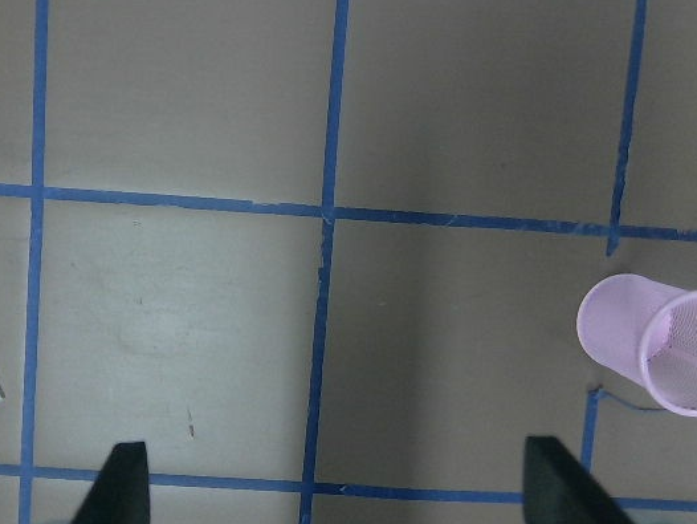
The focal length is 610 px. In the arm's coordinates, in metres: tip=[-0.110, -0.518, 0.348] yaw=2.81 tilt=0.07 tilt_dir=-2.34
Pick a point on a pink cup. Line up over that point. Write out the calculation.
Pink cup: at (642, 325)
Going straight down, the gripper lands at: (289, 281)
Error right in the picture ≈ 0.244 m
Error up in the picture ≈ -0.025 m
Picture right, in the arm's axes = (cos(yaw), sin(yaw)) = (cos(2.81), sin(2.81)) = (-0.946, 0.326)
Picture up, in the arm's axes = (-sin(yaw), cos(yaw)) = (-0.326, -0.946)
Move = error right * picture right + error up * picture up = 0.244 * (-0.946, 0.326) + (-0.025) * (-0.326, -0.946) = (-0.223, 0.103) m
Goal = tip + move = (-0.110, -0.518) + (-0.223, 0.103) = (-0.333, -0.415) m
Length of the move = sqrt((-0.223)^2 + 0.103^2) = 0.246 m
Lined up already (within 0.02 m)? 0.246 >= 0.02, so no
